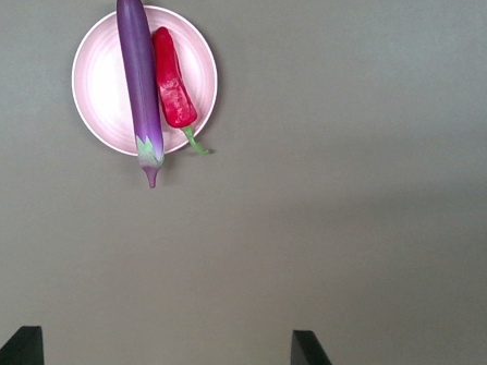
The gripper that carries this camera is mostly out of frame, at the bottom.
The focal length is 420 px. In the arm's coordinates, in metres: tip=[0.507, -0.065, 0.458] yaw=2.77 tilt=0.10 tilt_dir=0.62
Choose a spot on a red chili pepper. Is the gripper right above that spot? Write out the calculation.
Red chili pepper: at (177, 106)
Going straight down, the gripper lands at: (204, 183)
Error right in the picture: about -0.033 m
Error up in the picture: about 0.109 m
Picture right, in the arm's axes = (cos(yaw), sin(yaw)) = (cos(2.77), sin(2.77)) = (-0.932, 0.363)
Picture up, in the arm's axes = (-sin(yaw), cos(yaw)) = (-0.363, -0.932)
Move = error right * picture right + error up * picture up = -0.033 * (-0.932, 0.363) + 0.109 * (-0.363, -0.932) = (-0.009, -0.114) m
Goal = tip + move = (0.507, -0.065) + (-0.009, -0.114) = (0.498, -0.179) m
Length of the move = sqrt((-0.009)^2 + (-0.114)^2) = 0.114 m
Lined up (within 0.02 m)? 0.114 >= 0.02, so no
